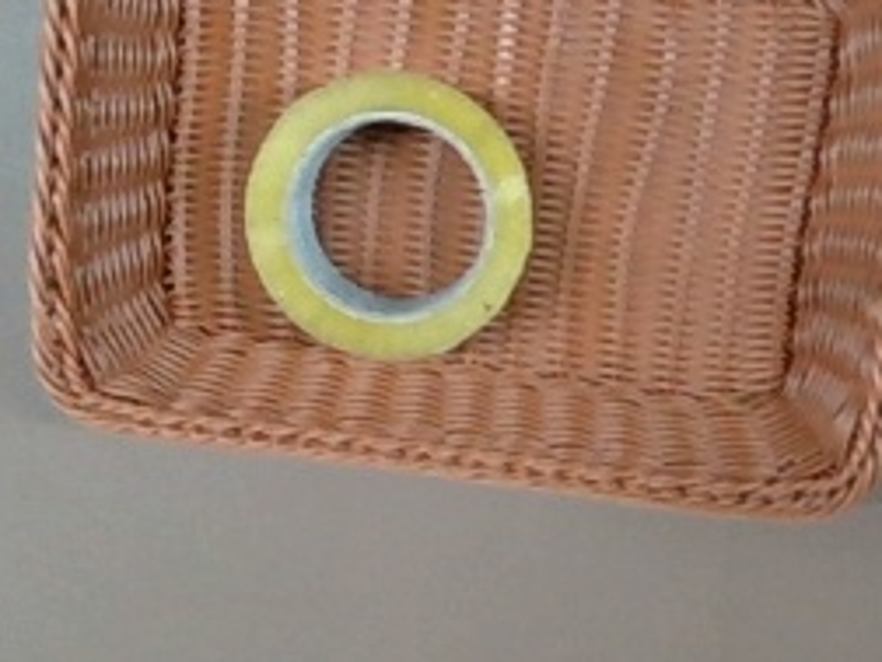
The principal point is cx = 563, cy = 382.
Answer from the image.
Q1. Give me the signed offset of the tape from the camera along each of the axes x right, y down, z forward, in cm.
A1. (-7.8, -2.4, 54.6)

